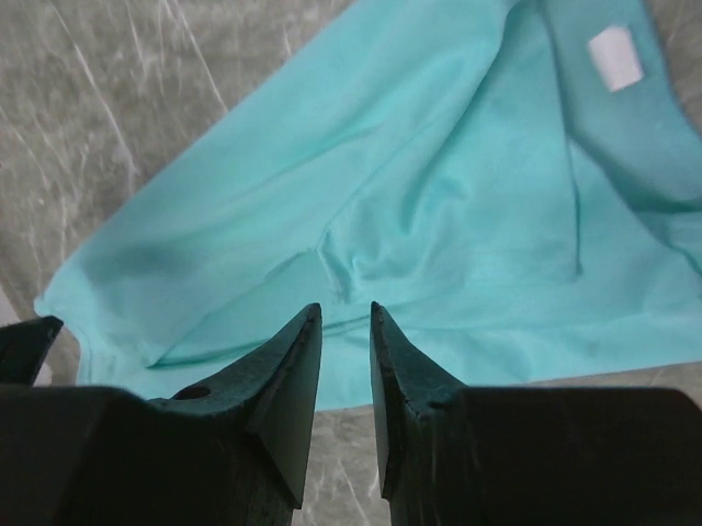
Prompt: Okay, the white label at (614, 57) versus the shirt at (439, 197): which one's closer to the camera?
Response: the white label

Prompt: Okay, pixel (284, 162) versus pixel (588, 306): which one's closer to the camera?
Response: pixel (588, 306)

Prompt: Okay, pixel (134, 78) versus pixel (145, 498): which one's closer to the camera?
Response: pixel (145, 498)

